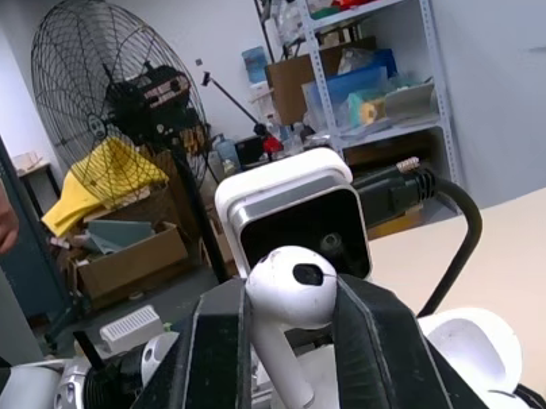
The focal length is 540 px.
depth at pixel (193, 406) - 6.1 centimeters
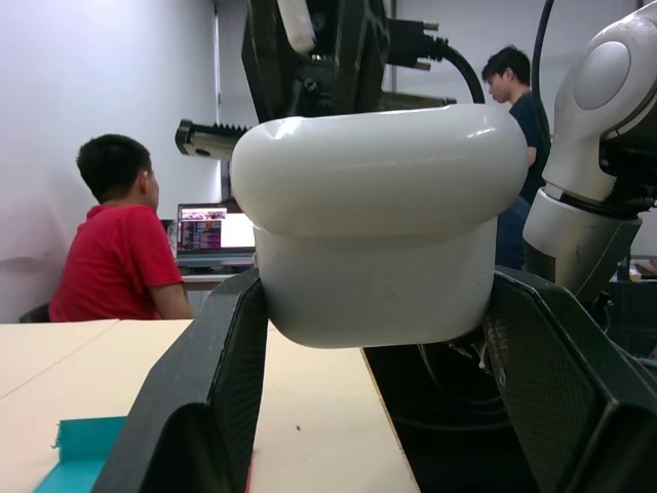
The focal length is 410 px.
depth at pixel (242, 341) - 7.3 centimeters
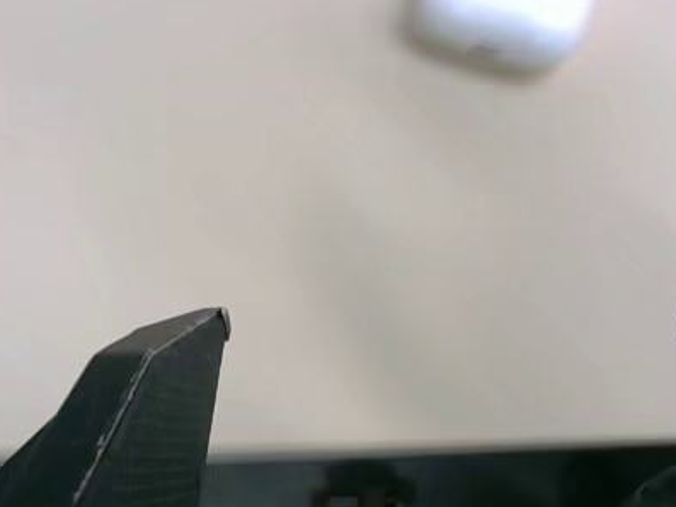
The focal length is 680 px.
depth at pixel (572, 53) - 20.2 centimeters
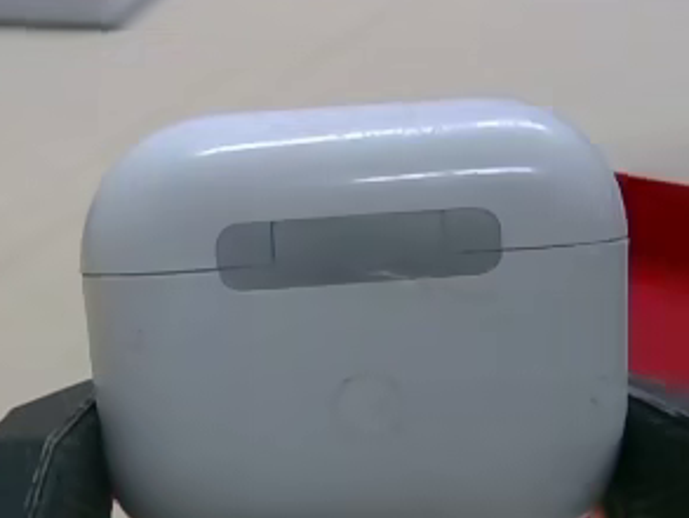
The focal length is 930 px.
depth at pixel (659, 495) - 8.5 centimeters
